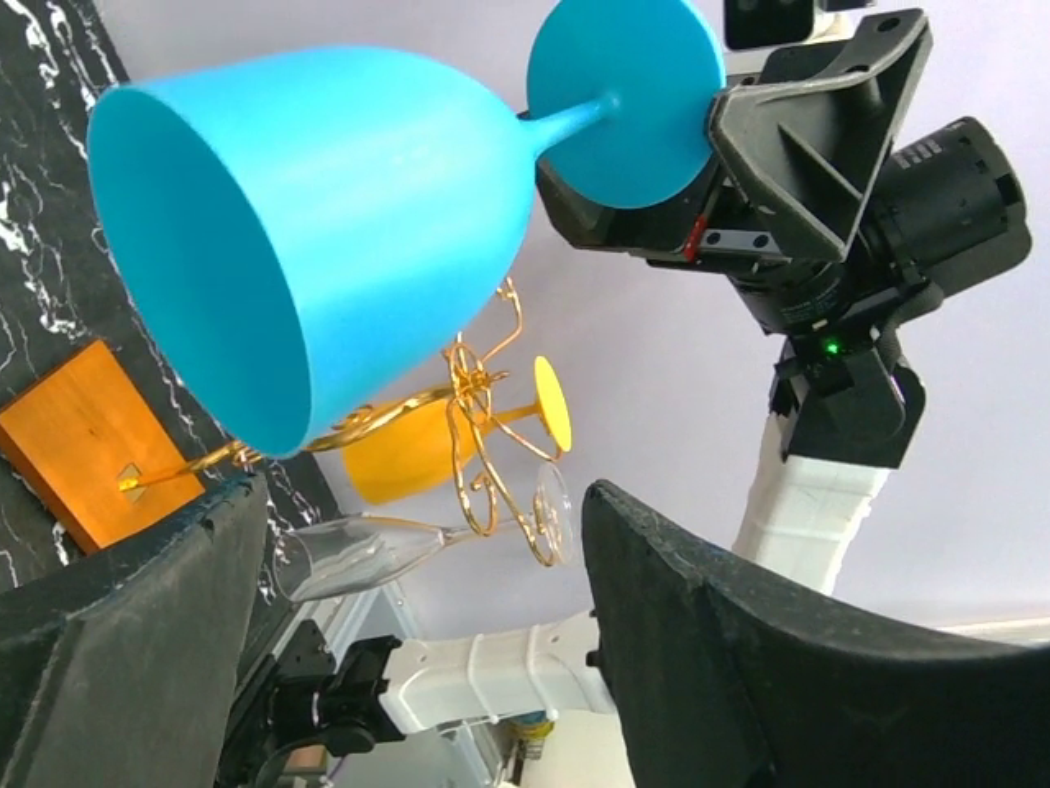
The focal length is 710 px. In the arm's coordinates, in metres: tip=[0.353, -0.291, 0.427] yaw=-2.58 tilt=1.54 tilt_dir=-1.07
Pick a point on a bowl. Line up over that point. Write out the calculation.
Bowl: pixel (305, 230)
Spot straight below the gripper: left of the picture
Gap right in the picture ~ -0.055 m (measured parallel to the ground, though from here the point appears right of the landing spot)
Gap up in the picture ~ 0.019 m
Picture right, in the arm's axes = (cos(yaw), sin(yaw)) = (cos(-2.58), sin(-2.58)) = (-0.846, -0.533)
Picture up, in the arm's axes = (-sin(yaw), cos(yaw)) = (0.533, -0.846)
Move = gap right * picture right + gap up * picture up = -0.055 * (-0.846, -0.533) + 0.019 * (0.533, -0.846) = (0.057, 0.013) m
Goal = tip + move = (0.353, -0.291) + (0.057, 0.013) = (0.410, -0.278) m
Distance to move = sqrt(0.057**2 + 0.013**2) = 0.058 m
Lined up to begin with (within 0.02 m)? 0.058 >= 0.02, so no
